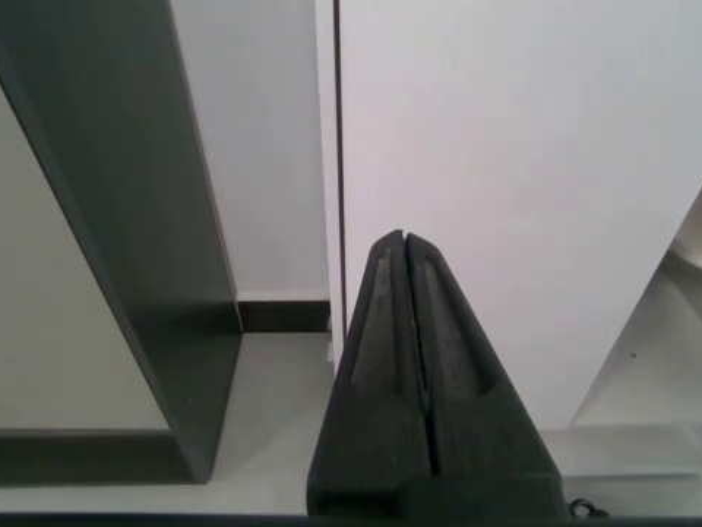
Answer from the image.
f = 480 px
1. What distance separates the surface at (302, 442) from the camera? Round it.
~0.65 m
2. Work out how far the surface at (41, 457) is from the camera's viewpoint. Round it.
~0.59 m
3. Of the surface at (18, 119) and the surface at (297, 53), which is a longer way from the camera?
The surface at (297, 53)
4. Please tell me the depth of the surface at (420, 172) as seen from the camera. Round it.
~0.31 m
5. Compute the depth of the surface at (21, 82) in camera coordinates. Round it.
~0.28 m
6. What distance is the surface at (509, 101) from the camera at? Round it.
~0.28 m
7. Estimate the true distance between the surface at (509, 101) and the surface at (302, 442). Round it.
~0.53 m
